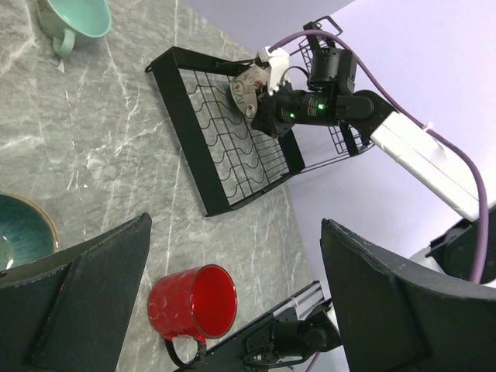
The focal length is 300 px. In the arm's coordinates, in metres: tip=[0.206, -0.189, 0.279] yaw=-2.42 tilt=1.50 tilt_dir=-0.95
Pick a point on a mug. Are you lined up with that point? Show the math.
Mug: at (91, 22)
Going straight down, the gripper lands at: (7, 293)
Gap right in the image ≈ -0.051 m (measured in the arm's xy plane; from this camera angle, the point appears right of the landing spot)
Gap up in the image ≈ 0.339 m
Image right, in the arm's axes = (cos(yaw), sin(yaw)) = (cos(-2.42), sin(-2.42)) = (-0.751, -0.661)
Image up, in the arm's axes = (-sin(yaw), cos(yaw)) = (0.661, -0.751)
Move = gap right × image right + gap up × image up = -0.051 × (-0.751, -0.661) + 0.339 × (0.661, -0.751) = (0.262, -0.221) m
Target = tip + move = (0.206, -0.189) + (0.262, -0.221) = (0.468, -0.410) m
Length of the move = √(0.262² + (-0.221)²) = 0.343 m
Lined up (within 0.02 m)? 0.343 ≥ 0.02, so no
